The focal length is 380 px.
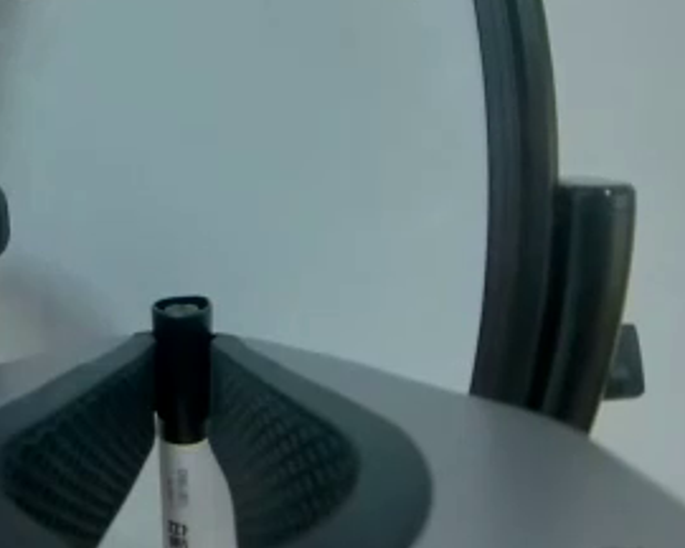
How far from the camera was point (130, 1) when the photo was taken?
12.2 centimetres

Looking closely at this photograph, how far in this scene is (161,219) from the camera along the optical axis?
0.510 ft

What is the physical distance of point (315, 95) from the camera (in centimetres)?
12.7

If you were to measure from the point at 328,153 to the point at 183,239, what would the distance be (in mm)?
73

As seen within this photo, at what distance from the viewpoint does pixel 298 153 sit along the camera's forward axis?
0.14 metres

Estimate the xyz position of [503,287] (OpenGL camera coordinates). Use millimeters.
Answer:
(50, -6, -130)

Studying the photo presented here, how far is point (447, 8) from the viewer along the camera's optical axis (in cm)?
11.0

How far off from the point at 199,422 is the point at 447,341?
8.7cm

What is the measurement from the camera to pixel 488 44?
10.9 cm

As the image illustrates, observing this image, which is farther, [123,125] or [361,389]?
[123,125]

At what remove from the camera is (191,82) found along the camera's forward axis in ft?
0.43

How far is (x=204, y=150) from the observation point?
5.56 inches

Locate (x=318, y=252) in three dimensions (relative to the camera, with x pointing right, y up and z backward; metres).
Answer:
(-0.009, 0.008, -0.145)

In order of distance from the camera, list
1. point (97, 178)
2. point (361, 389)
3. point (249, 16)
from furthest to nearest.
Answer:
point (97, 178) > point (249, 16) > point (361, 389)

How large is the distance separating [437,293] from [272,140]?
78 millimetres

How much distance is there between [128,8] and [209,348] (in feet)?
0.49

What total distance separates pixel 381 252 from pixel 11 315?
23.7 cm

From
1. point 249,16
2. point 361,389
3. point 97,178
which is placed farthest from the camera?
point 97,178

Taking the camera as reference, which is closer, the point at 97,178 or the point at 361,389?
the point at 361,389

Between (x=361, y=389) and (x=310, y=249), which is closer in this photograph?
(x=361, y=389)

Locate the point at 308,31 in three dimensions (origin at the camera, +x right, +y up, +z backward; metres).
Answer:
(-0.007, 0.083, -0.119)

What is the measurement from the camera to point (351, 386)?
3.71 inches

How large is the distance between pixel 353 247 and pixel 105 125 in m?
0.12
